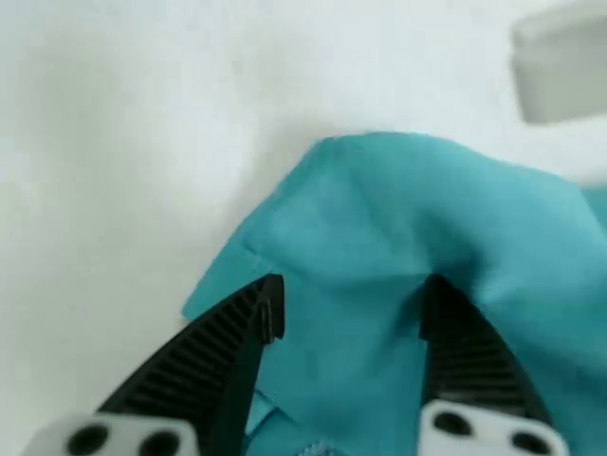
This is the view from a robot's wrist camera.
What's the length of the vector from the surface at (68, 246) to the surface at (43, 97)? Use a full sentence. The distance separating the surface at (68, 246) and the surface at (43, 97) is roughly 60 mm.
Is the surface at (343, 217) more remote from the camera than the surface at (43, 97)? no
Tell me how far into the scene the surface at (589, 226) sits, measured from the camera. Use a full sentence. The distance from the camera to the surface at (589, 226) is 122 mm.
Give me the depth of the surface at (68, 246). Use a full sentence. Measured from the camera, the surface at (68, 246) is 173 mm away.
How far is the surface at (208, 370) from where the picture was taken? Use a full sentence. The camera's distance to the surface at (208, 370) comes out to 92 mm.
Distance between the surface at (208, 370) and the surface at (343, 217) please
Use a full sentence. A string stretched from the surface at (208, 370) to the surface at (343, 217) would measure 64 mm.
